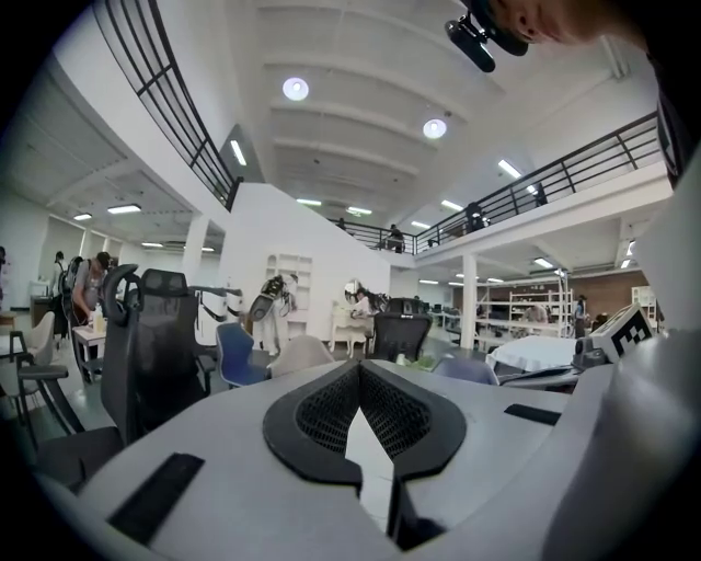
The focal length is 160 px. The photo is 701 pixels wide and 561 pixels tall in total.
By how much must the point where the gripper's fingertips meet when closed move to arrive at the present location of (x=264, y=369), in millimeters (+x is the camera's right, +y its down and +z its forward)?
(-762, 707, 1097)

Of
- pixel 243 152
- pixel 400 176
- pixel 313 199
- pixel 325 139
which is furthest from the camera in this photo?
pixel 313 199

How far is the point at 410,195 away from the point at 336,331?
236.79 inches

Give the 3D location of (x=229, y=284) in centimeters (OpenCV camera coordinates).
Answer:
(-231.6, 7.6, 267.7)

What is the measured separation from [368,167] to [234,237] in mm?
4999

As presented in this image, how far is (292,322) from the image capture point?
3006mm

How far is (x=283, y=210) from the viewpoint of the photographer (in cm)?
332.1

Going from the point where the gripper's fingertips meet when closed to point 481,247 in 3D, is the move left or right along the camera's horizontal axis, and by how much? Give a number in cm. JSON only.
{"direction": "right", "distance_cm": 294.1}

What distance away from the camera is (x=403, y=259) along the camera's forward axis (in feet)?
18.194

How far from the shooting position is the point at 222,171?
2797 millimetres

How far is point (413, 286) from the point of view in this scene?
6235 mm

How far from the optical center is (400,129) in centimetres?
376.5

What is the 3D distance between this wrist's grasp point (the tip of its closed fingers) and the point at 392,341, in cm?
143.0

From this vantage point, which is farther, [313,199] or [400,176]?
[313,199]

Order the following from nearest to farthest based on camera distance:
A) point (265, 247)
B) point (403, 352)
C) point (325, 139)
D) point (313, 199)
point (403, 352) < point (265, 247) < point (325, 139) < point (313, 199)

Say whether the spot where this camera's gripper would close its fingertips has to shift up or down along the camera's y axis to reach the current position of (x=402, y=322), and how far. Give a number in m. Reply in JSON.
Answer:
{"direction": "down", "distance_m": 0.308}

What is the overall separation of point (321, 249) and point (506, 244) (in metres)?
3.969

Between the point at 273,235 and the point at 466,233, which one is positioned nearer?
the point at 273,235

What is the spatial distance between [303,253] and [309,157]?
4.087 metres

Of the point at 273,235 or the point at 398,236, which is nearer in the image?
the point at 273,235

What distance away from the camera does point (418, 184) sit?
564.3 cm

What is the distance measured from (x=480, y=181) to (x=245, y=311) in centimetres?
766.3

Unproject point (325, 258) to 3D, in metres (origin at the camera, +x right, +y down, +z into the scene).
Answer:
(-0.589, -0.475, 3.481)

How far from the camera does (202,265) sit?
385.2cm

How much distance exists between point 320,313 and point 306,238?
1.615m

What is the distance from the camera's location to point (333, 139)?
4256 mm

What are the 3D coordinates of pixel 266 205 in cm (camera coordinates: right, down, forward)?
(-191.2, -165.3, 323.0)
